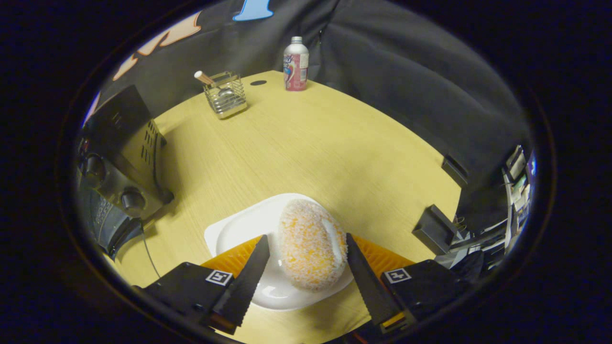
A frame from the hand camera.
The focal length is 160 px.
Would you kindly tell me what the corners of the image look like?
Dark, almost black
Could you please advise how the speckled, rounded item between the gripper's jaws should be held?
Gently, without squeezing hard
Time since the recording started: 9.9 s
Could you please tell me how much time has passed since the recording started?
9.9 s
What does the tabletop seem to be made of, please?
Light wood or wood-effect laminate
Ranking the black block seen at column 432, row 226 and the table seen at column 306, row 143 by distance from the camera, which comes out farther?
The table is deeper.
